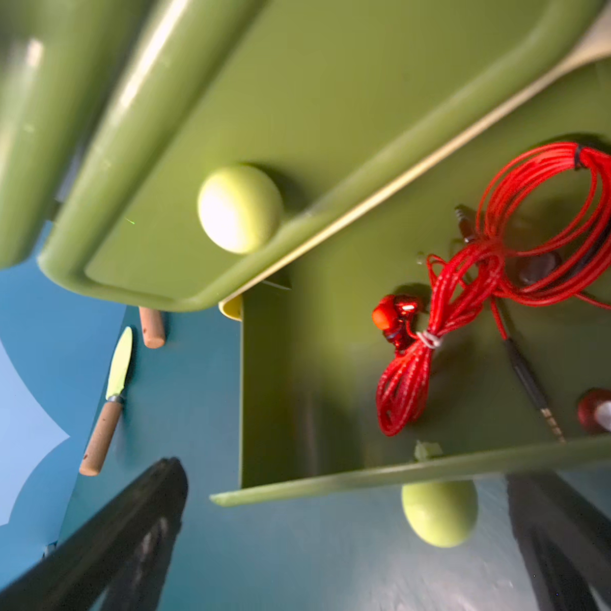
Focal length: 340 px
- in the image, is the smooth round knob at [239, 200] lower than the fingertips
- No.
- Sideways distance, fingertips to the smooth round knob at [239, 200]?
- Maybe 26 mm left.
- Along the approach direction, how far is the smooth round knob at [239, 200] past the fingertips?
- Something like 29 mm.
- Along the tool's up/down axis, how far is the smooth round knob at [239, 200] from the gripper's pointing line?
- Looks like 67 mm up.
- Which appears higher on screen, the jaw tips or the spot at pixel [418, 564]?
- The jaw tips are higher in the image.
